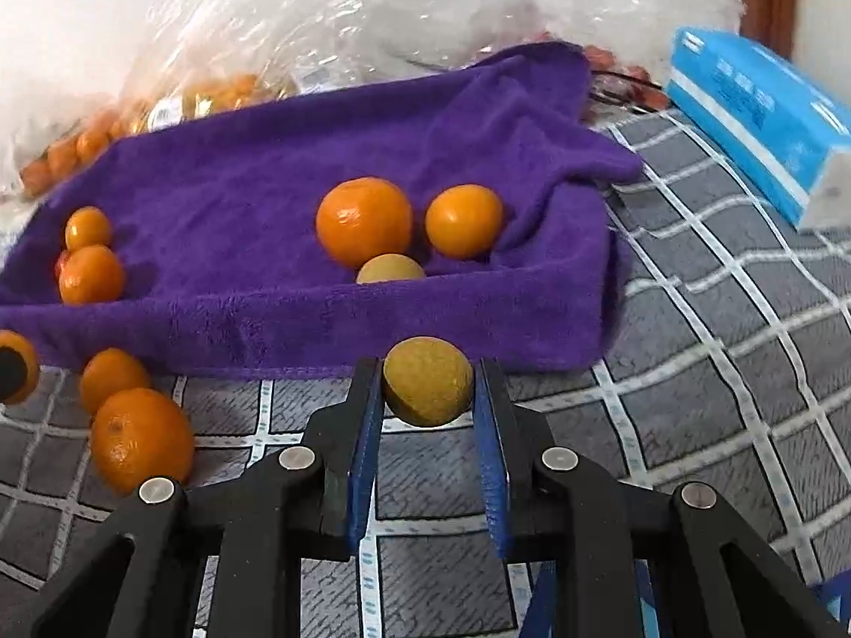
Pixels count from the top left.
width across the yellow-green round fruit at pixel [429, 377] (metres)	0.022
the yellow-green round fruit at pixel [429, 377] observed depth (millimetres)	107
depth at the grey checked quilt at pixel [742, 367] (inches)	5.3
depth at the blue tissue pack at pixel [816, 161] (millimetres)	160
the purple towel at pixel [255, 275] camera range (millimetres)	216
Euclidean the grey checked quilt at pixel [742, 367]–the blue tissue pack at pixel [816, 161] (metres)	0.116
